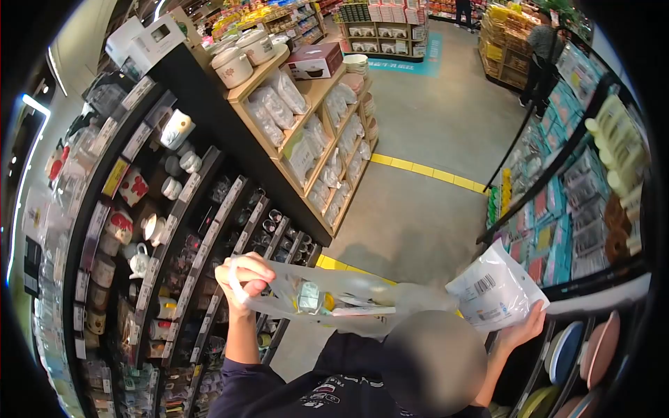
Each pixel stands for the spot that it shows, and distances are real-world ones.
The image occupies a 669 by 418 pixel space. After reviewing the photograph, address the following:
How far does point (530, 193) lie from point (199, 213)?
1496 mm

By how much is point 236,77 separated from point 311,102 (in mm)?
440

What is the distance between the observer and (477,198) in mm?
1674

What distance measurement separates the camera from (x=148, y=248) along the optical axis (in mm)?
510

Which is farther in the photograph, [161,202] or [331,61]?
[331,61]

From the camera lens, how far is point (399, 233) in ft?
5.61

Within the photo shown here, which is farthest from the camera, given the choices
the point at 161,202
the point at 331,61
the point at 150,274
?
the point at 331,61

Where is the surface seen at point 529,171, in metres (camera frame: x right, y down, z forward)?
(1.112, -0.260, 0.785)

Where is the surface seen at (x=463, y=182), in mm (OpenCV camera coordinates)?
(1269, -339, 1751)

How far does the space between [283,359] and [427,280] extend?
1240 mm

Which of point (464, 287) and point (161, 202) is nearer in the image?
point (464, 287)

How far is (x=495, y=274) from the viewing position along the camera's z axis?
0.969ft

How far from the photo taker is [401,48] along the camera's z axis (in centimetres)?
262.6

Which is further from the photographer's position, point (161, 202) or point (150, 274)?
point (161, 202)

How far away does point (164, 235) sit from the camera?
1.654ft

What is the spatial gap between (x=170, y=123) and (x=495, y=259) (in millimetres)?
812

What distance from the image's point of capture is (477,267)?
12.75 inches

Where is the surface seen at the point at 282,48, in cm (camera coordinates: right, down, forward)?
(-18.6, -64.3, 60.9)

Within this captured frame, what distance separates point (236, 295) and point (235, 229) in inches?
25.81

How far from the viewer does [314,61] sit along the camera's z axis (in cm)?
90.4

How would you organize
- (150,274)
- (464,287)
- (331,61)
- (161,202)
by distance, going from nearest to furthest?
(464,287)
(150,274)
(161,202)
(331,61)

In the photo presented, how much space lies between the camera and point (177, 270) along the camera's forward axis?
0.64 m

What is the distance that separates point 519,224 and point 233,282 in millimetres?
1243
